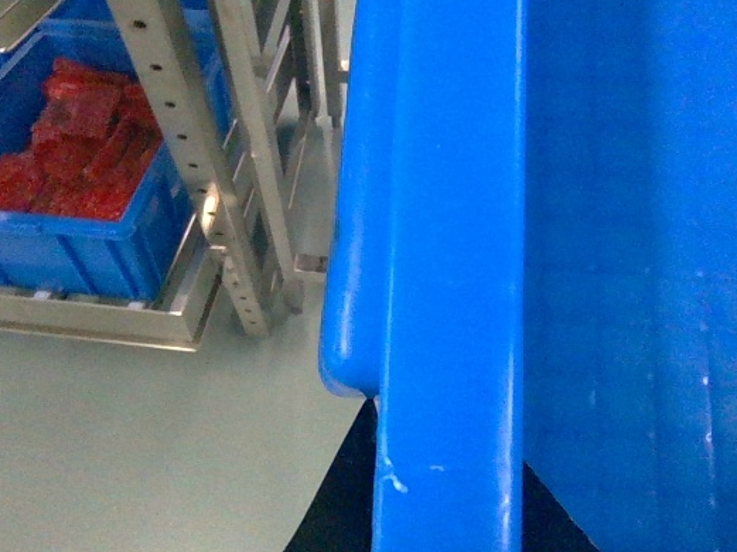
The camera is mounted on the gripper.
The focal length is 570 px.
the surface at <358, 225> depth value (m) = 0.071
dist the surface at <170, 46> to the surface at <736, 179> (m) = 0.530
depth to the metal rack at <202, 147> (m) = 0.738
